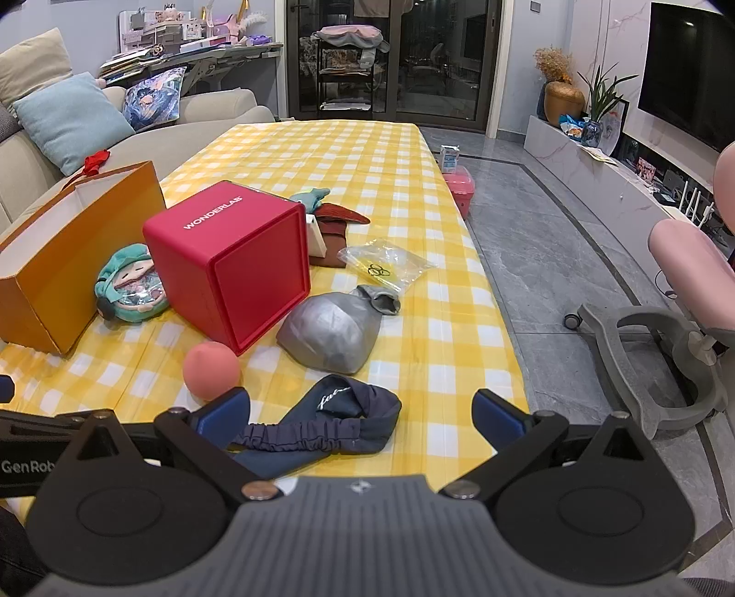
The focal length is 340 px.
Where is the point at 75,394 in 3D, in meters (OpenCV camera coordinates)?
(-0.306, 0.089, 0.263)

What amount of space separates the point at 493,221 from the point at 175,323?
136.4 centimetres

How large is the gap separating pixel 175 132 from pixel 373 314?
3.892ft

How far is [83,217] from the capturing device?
30.5 cm

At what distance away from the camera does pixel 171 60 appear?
1162 millimetres

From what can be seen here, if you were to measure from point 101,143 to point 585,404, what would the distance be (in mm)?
1785

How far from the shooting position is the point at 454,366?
0.320 metres

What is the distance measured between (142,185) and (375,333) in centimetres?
40.7

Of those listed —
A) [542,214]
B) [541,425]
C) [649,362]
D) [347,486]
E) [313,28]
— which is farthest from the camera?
[313,28]

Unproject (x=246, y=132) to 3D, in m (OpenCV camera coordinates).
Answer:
(-0.357, -0.548, 0.919)

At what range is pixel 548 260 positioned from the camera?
1.197m

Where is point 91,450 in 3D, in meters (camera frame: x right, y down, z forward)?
(-0.068, 0.035, 0.061)

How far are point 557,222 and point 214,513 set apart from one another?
69.51 inches

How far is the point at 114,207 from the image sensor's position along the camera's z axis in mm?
359

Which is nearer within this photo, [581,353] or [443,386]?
[443,386]

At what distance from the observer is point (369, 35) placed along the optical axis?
184.4 cm

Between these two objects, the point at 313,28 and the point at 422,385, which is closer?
the point at 422,385

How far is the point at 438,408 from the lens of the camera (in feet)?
0.941

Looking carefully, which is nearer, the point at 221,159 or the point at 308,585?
the point at 308,585

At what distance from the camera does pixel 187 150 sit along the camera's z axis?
32.95 inches

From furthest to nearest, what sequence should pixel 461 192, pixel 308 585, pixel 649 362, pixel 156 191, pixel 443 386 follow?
pixel 461 192
pixel 649 362
pixel 156 191
pixel 443 386
pixel 308 585

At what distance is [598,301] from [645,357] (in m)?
0.283

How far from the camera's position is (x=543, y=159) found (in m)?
2.091
